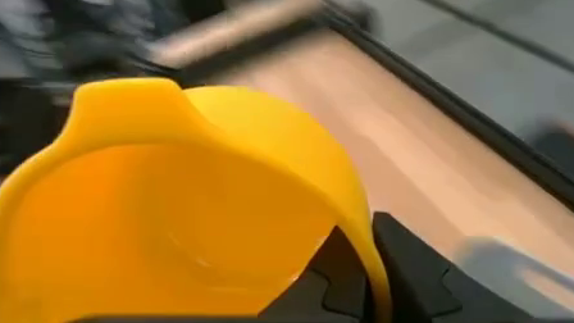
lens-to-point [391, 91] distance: 55.2 centimeters.
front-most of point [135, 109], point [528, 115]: Point [135, 109].
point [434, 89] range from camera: 51.8 centimeters.
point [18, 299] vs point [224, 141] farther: Point [18, 299].
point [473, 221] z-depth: 39.1 centimeters.
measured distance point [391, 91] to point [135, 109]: 51.6 centimeters.
